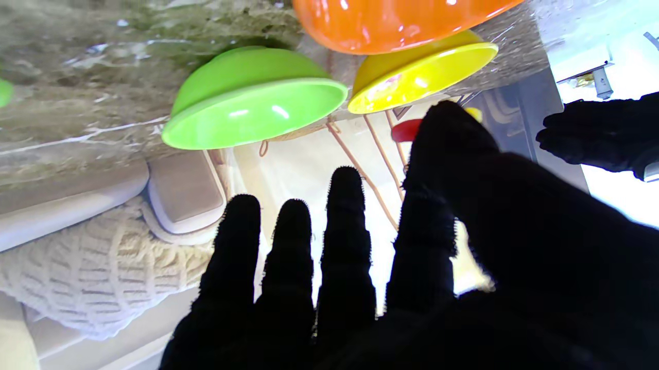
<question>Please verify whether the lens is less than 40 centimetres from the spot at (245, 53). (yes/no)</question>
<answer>Yes</answer>
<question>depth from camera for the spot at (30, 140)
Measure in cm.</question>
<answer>25.2 centimetres</answer>
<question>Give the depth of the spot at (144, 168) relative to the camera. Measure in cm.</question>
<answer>45.6 centimetres</answer>
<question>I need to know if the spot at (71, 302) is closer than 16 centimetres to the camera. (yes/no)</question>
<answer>No</answer>
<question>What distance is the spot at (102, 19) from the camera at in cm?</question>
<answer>14.2 centimetres</answer>
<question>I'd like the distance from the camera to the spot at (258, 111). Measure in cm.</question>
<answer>26.2 centimetres</answer>
